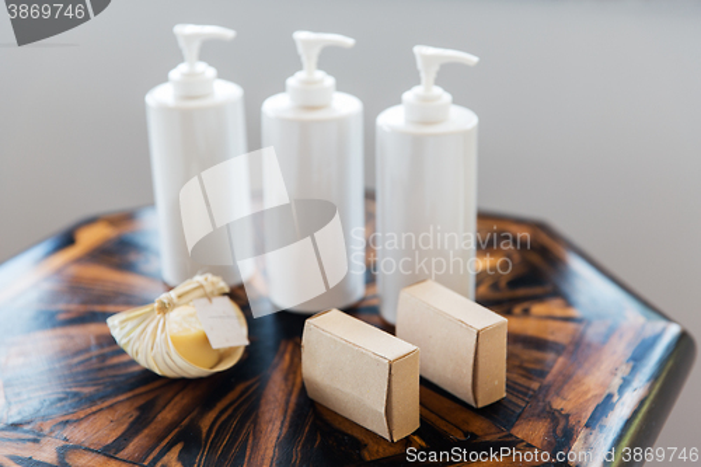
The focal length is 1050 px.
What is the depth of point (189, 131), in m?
0.713
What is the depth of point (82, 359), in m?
0.669
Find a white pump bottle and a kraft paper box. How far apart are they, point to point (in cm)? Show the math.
White pump bottle: pixel (321, 154), depth ≈ 68.4 cm
Kraft paper box: pixel (362, 373), depth ≈ 58.8 cm
Difference in the image plane ≈ 13.2 cm
Depth difference = 68.4 - 58.8 = 9.6 cm
Total distance = √(difference in the image plane² + depth difference²) = √(13.2² + 9.6²) = 16.3 cm
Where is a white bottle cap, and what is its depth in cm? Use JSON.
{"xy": [429, 93], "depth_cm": 66.1}
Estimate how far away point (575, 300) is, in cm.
73.2
